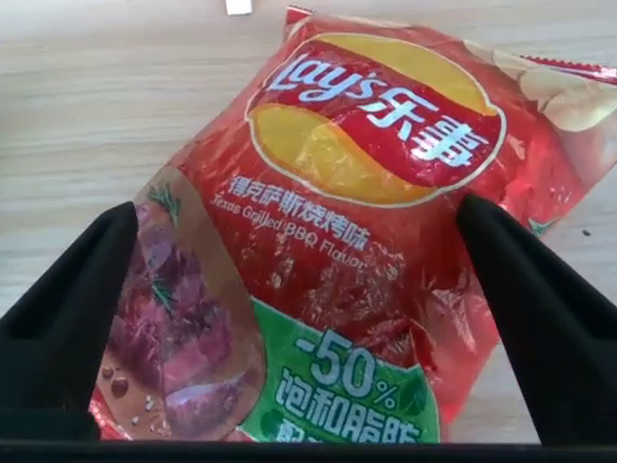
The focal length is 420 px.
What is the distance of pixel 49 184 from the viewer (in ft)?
0.723

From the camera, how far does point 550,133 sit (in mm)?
138

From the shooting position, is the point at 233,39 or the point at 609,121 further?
the point at 233,39

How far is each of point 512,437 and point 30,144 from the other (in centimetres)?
28.3

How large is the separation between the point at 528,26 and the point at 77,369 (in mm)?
325

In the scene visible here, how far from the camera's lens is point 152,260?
12.2 cm

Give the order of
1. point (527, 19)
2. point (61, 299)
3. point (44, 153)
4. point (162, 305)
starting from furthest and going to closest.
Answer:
point (527, 19), point (44, 153), point (162, 305), point (61, 299)

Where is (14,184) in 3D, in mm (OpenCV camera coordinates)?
(-166, -26, 221)

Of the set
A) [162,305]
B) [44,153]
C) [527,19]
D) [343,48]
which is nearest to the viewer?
[162,305]

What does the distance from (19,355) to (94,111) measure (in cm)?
22.2

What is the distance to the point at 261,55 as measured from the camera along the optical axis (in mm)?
270

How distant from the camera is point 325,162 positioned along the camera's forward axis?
119 millimetres

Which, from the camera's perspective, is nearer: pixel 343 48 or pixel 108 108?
pixel 343 48

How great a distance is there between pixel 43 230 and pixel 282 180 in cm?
15.7

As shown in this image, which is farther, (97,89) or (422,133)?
(97,89)

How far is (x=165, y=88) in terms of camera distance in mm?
259

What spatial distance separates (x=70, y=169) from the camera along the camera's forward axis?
22.6cm

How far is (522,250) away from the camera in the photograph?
0.102 meters

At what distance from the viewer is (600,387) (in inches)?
2.97

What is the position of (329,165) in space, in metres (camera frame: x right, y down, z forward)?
(0.005, -0.018, 0.119)

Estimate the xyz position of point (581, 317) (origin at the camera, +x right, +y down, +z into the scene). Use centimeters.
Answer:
(5.3, 1.7, 8.7)

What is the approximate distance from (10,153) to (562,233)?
11.82 inches

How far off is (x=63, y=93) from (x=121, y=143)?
6.8cm
